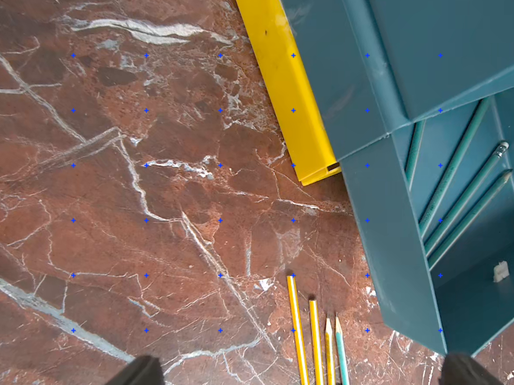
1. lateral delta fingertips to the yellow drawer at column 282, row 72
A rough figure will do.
Left: 14 mm.
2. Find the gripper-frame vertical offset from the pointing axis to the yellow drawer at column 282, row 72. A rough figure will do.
Up: 71 mm.
